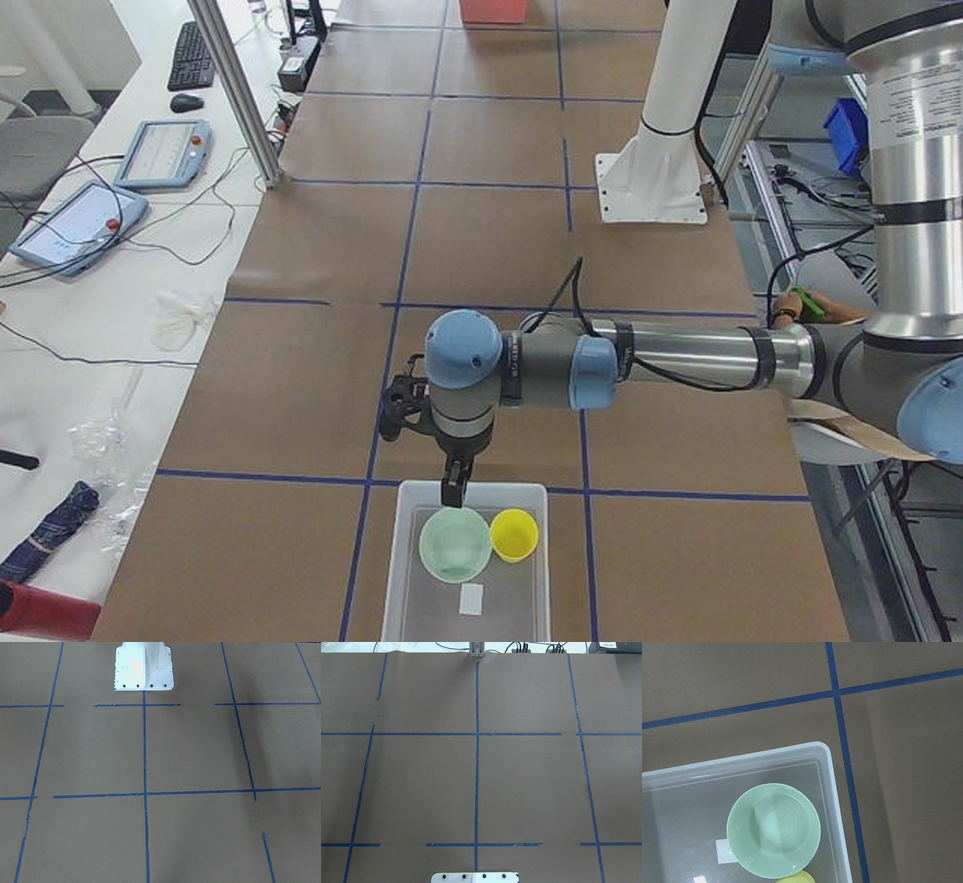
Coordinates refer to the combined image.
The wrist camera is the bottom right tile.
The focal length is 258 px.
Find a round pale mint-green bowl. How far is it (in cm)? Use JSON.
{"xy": [773, 830], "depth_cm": 37.2}
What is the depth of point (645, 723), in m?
0.385
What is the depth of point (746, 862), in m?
0.346
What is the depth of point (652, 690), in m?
0.385
